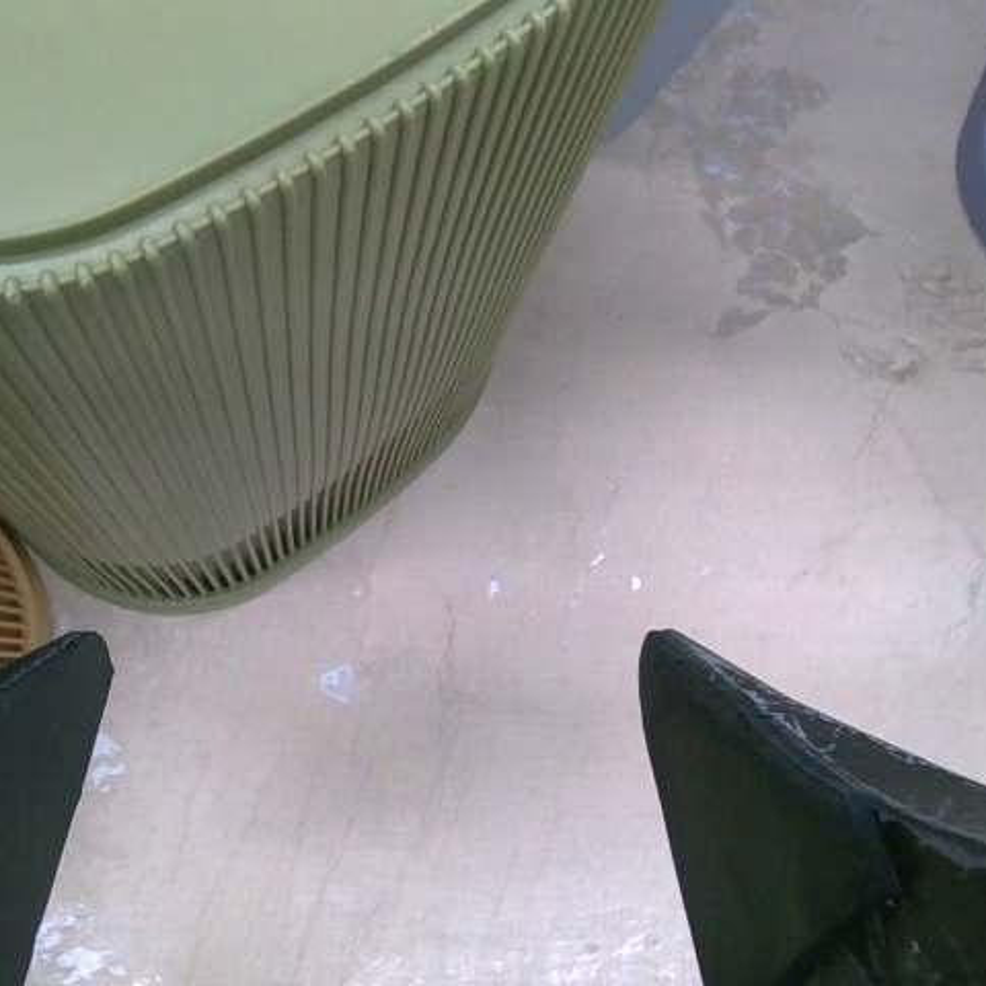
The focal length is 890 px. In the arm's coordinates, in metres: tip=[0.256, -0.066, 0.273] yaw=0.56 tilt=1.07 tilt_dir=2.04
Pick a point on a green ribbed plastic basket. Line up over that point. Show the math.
Green ribbed plastic basket: pixel (144, 231)
Going straight down, the gripper lands at: (309, 680)
Offset right in the picture ≈ -0.037 m
Offset up in the picture ≈ 0.053 m
Picture right, in the arm's axes = (cos(yaw), sin(yaw)) = (cos(0.56), sin(0.56)) = (0.847, 0.531)
Picture up, in the arm's axes = (-sin(yaw), cos(yaw)) = (-0.531, 0.847)
Move = offset right × picture right + offset up × picture up = -0.037 × (0.847, 0.531) + 0.053 × (-0.531, 0.847) = (-0.059, 0.025) m
Goal = tip + move = (0.256, -0.066) + (-0.059, 0.025) = (0.197, -0.041) m
Distance to move = √((-0.059)² + 0.025²) = 0.064 m
Lined up before moving (within 0.02 m)? 0.064 ≥ 0.02, so no
